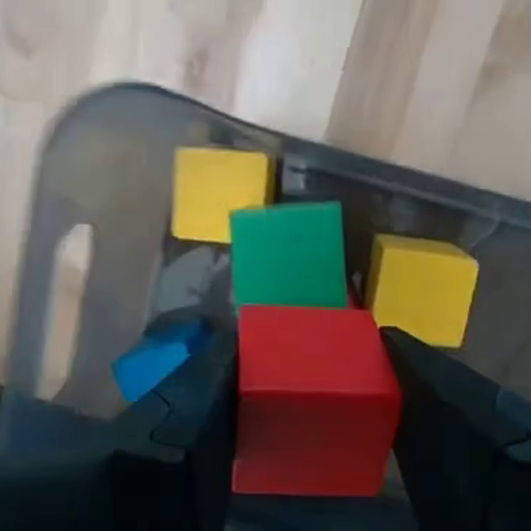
Suppose the small yellow block at (223, 179) were placed in the red block at (319, 390)'s spot. Would it appear larger in the camera image than it does now?
A. no
B. yes
Answer: B
The arm sets a ruler down so it separates the small yellow block at (223, 179) from the red block at (319, 390). Which side of the ruler is the small yellow block at (223, 179) on in the image, left or right?
A. right
B. left
Answer: B
Which arrow key, right or left, moves a cursor on this image from the red block at (319, 390) toward the small yellow block at (223, 179)?
A. right
B. left
Answer: B
Which is nearer to bumping into the bottom border of the picture: the small yellow block at (223, 179) or the red block at (319, 390)?
A. the small yellow block
B. the red block
Answer: B
